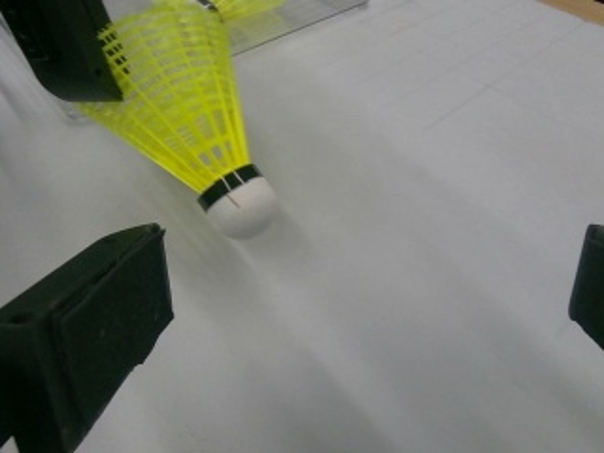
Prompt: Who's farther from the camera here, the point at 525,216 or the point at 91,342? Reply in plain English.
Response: Looks like the point at 525,216.

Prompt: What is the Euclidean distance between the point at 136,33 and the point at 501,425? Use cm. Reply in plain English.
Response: Estimated: 19.0 centimetres.

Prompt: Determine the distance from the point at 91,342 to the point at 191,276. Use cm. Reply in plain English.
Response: Roughly 11.7 centimetres in a straight line.

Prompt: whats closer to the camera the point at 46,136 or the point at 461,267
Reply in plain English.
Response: Should be the point at 461,267.

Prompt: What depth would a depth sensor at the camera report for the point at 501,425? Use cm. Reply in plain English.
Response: Its depth is about 13.9 centimetres.

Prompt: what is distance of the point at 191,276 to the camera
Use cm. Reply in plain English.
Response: Depth: 18.1 centimetres.

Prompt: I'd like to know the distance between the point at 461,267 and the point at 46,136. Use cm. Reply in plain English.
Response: It's about 23.3 centimetres.

